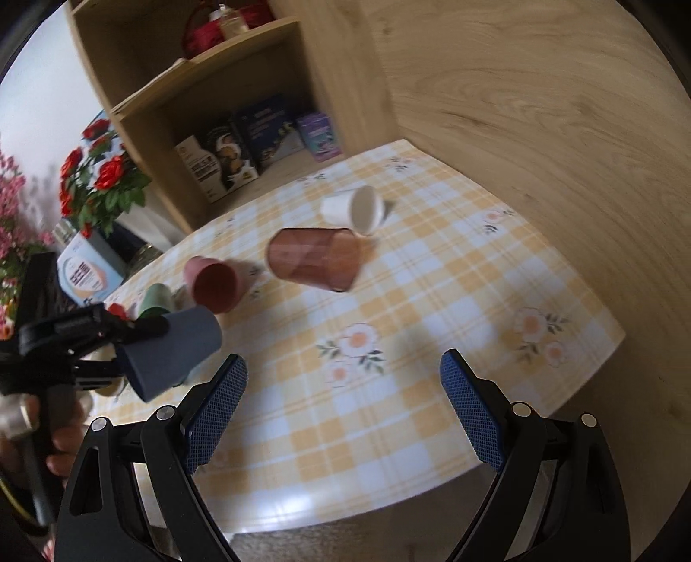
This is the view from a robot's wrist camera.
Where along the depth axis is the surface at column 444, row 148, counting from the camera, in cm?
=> ~40 cm
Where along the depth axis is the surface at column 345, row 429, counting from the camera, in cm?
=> ~20 cm
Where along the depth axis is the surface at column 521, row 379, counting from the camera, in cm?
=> ~18 cm
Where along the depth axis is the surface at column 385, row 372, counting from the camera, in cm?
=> ~23 cm
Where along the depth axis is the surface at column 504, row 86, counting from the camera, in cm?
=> ~19 cm
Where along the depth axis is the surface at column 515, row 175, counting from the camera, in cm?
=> ~26 cm
